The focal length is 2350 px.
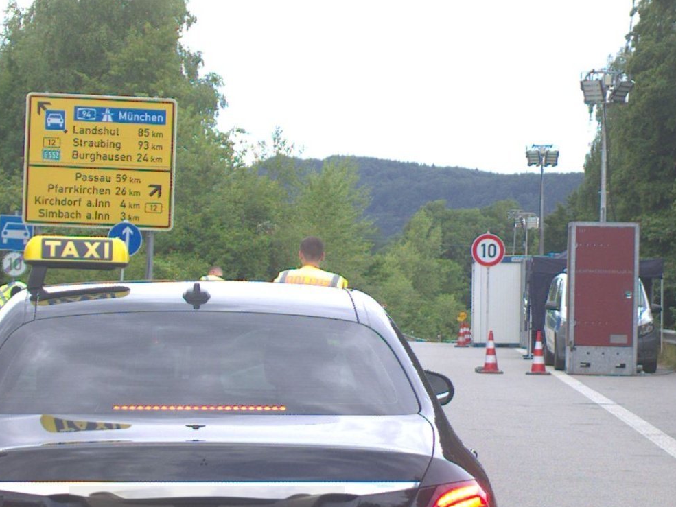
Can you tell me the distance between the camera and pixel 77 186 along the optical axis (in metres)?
52.0

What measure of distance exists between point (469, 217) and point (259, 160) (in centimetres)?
2263

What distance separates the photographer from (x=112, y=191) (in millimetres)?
52105

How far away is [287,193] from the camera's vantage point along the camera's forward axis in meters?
63.8

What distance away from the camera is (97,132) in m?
52.1

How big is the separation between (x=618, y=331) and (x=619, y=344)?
25 cm

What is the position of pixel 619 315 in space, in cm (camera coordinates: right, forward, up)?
(498, 4153, -108)

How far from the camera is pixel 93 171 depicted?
171 ft

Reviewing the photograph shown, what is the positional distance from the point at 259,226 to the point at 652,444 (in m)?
39.9

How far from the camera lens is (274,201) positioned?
210 feet

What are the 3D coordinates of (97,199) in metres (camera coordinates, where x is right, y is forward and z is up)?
(-5.31, 52.07, 1.19)

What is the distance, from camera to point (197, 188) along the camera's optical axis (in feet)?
180

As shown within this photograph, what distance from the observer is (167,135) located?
5229 centimetres

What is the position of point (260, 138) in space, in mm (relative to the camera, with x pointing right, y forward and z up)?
(-2119, 64571, 3123)

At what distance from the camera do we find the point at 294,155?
71589 mm
